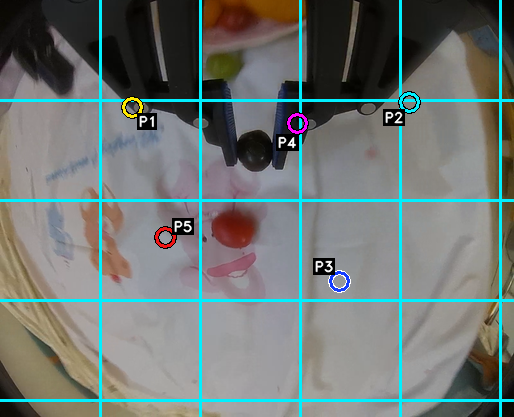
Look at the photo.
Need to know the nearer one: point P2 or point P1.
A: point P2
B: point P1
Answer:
B: point P1
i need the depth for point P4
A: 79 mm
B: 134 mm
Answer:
A: 79 mm
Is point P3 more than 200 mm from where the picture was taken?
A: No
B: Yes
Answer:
A: No
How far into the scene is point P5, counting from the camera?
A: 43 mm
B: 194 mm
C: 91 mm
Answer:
B: 194 mm
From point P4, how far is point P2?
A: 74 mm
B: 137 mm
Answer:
B: 137 mm
